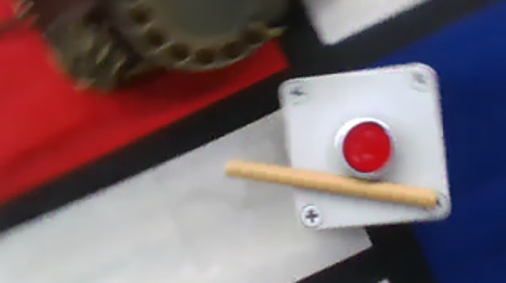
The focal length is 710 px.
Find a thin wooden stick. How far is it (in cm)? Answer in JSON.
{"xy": [412, 195], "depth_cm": 33.6}
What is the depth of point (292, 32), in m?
0.423
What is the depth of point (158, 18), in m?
0.335
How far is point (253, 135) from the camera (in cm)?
42.2
